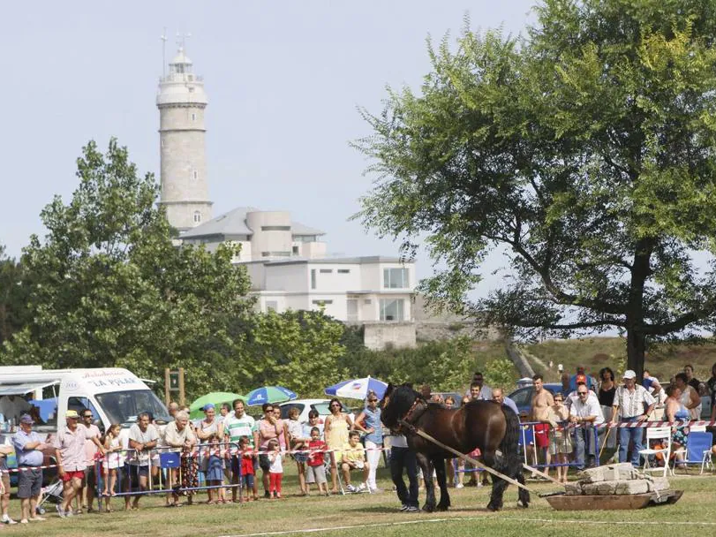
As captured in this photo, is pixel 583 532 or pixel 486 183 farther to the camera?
pixel 486 183

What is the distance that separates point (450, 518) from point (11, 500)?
46.4 feet

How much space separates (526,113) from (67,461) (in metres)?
11.8

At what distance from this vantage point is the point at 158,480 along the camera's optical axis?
28354 mm

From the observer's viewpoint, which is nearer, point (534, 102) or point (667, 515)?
point (667, 515)

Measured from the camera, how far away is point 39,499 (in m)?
25.2

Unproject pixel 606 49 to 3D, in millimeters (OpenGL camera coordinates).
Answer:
(5124, 4532, -30789)

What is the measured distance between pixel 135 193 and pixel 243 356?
26.8 feet

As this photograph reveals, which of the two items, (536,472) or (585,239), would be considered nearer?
(536,472)

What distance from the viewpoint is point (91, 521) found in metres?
23.7

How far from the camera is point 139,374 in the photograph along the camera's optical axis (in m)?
56.0

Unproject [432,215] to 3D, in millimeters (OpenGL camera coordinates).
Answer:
(1599, 1151, -32127)

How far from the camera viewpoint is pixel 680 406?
26.5 metres

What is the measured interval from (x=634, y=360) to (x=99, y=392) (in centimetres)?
1167

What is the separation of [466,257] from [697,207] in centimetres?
508

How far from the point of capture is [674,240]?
103 feet

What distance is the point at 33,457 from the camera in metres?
24.9

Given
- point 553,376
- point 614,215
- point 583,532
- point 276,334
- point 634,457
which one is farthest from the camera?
point 553,376

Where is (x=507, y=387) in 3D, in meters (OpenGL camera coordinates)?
(6.18, -4.92, -61.73)

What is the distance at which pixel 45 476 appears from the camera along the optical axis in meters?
28.9

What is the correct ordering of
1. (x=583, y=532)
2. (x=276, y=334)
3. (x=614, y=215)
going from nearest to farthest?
1. (x=583, y=532)
2. (x=614, y=215)
3. (x=276, y=334)

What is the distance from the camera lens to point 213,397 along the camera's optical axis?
126ft

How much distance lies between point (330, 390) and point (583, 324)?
23.0 ft
